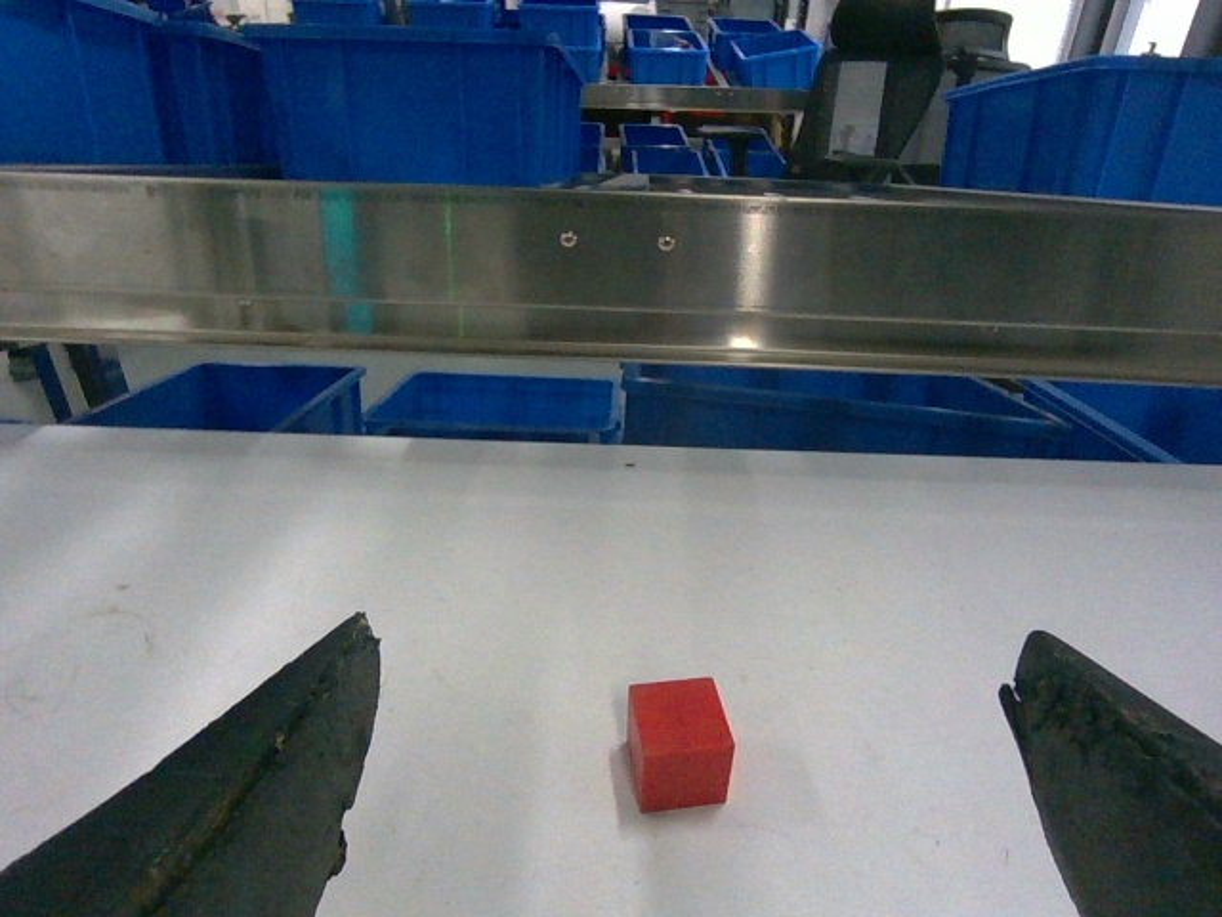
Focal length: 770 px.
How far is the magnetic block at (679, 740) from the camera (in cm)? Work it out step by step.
Real size ≈ 4.8 cm
Edges: (673, 681), (687, 806)
Apparent size = √((687 − 673)² + (806 − 681)²) = 126 px
Distance from the camera = focal length × real size ÷ apparent size = 770 × 4.8 ÷ 126 = 29.3 cm
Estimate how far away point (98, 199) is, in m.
0.435
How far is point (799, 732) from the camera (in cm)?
33.6
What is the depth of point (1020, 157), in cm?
104.1
